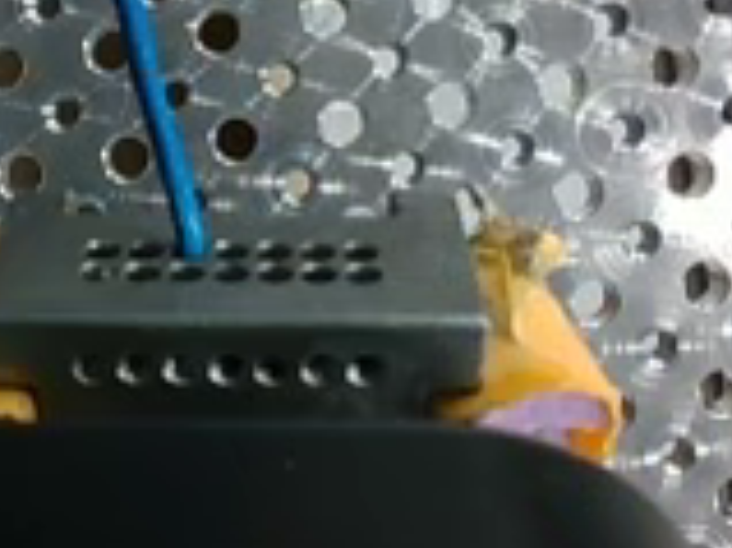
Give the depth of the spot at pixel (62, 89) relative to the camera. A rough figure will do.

25 cm.

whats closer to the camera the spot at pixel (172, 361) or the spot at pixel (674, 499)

The spot at pixel (172, 361).

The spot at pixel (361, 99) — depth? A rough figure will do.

25 cm.

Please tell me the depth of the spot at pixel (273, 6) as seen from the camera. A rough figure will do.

25 cm.

